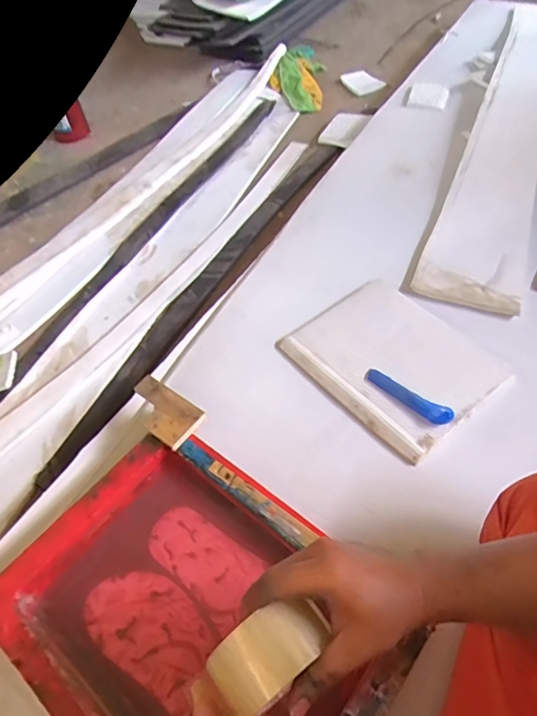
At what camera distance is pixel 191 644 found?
52.9 centimetres

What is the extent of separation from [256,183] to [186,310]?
1.433 feet

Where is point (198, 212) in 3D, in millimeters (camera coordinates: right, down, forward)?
(-160, -335, 1101)

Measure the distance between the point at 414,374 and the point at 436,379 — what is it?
1.23 inches

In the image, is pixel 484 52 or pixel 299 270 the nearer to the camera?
pixel 299 270

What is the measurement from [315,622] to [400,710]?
0.219 metres

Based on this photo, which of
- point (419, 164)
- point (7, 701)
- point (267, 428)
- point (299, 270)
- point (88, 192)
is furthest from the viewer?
point (88, 192)

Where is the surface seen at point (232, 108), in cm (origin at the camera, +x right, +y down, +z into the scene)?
(-10.4, -71.7, 137.5)

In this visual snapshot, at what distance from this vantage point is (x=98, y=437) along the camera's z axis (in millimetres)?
719

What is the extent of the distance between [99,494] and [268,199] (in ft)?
2.563

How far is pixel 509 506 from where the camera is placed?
1.549 feet

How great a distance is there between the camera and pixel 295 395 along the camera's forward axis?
2.423ft

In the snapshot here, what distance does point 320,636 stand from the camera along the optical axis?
350mm

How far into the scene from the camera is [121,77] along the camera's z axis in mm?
1569

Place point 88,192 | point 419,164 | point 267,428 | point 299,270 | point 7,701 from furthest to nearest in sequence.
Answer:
point 88,192
point 419,164
point 299,270
point 267,428
point 7,701

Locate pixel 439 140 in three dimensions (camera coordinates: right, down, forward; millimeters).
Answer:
(392, -499, 1100)

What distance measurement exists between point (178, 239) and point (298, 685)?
0.905 meters

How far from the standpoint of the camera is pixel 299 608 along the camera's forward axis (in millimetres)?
359

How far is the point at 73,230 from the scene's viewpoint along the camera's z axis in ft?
3.553

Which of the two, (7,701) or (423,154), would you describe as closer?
(7,701)

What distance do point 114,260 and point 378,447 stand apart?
701 mm

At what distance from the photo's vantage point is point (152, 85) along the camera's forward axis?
1.509 metres
